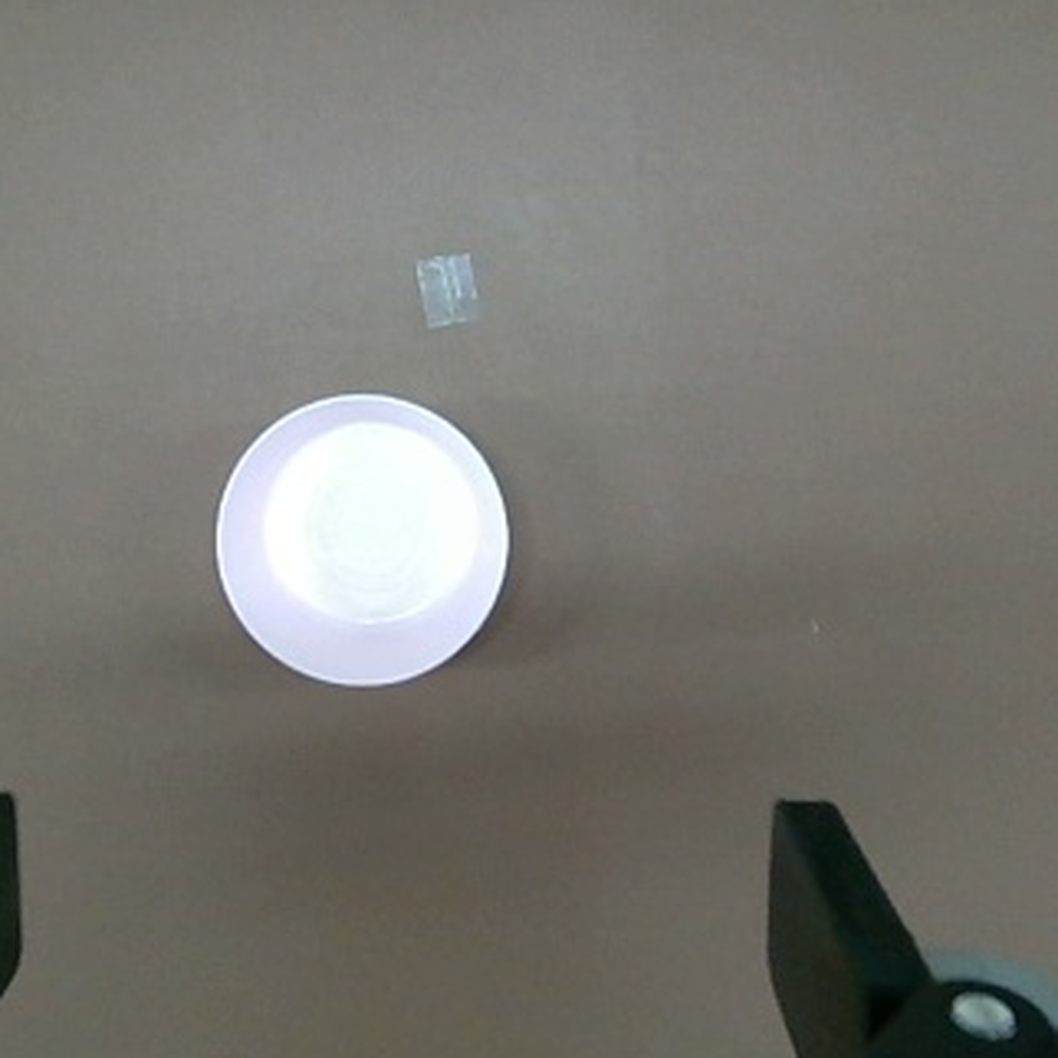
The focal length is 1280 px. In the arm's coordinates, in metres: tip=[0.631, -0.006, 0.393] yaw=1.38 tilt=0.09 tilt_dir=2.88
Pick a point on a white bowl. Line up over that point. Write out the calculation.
White bowl: pixel (363, 510)
Going straight down, the gripper lands at: (454, 481)
Gap right in the picture ≈ -0.040 m
Gap up in the picture ≈ -0.012 m
Picture right, in the arm's axes = (cos(yaw), sin(yaw)) = (cos(1.38), sin(1.38)) = (0.190, 0.982)
Picture up, in the arm's axes = (-sin(yaw), cos(yaw)) = (-0.982, 0.190)
Move = gap right · picture right + gap up · picture up = -0.040 · (0.190, 0.982) + (-0.012) · (-0.982, 0.190) = (0.004, -0.042) m
Target = tip + move = (0.631, -0.006) + (0.004, -0.042) = (0.635, -0.048) m
Distance to move = √(0.004² + (-0.042)²) = 0.042 m
Lined up before the move (within 0.02 m)? 0.042 ≥ 0.02, so no
